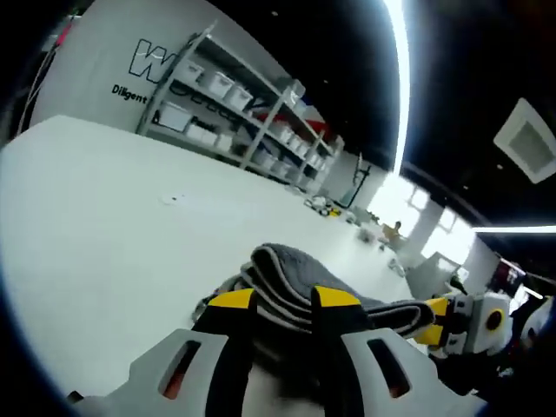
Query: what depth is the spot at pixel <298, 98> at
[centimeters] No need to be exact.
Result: 264cm
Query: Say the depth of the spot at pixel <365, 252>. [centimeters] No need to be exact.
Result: 83cm
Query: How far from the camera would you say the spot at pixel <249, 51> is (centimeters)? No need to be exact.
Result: 207cm
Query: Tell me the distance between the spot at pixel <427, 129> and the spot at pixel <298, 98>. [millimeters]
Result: 2601mm
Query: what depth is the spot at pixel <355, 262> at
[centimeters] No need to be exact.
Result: 57cm
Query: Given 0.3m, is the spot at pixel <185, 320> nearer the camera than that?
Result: yes
